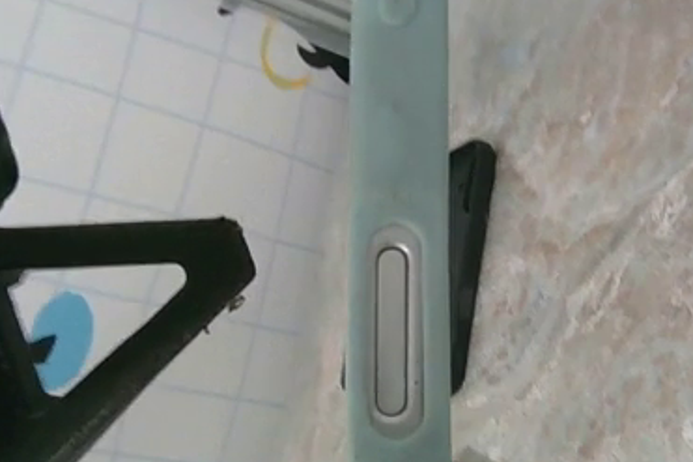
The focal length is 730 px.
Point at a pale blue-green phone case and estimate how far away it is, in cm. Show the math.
Pixel: (393, 75)
Opposite edges: (349, 242), (446, 243)
Apparent size = sqrt((446 - 349)^2 + (243 - 242)^2) = 97 px
Actual size ≈ 1.0 cm
Depth = focal length * actual size / apparent size = 730 * 1.0 / 97 = 7.5 cm
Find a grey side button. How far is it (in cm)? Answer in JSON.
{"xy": [398, 328], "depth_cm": 7.4}
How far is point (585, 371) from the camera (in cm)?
31.2
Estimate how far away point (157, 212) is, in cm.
67.6
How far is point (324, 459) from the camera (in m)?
0.53
